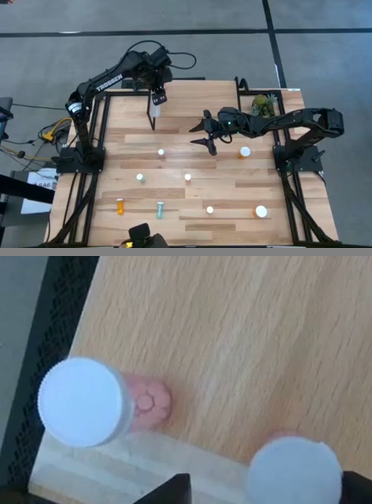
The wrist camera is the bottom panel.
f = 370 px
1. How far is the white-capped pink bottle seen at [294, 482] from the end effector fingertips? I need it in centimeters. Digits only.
1.3
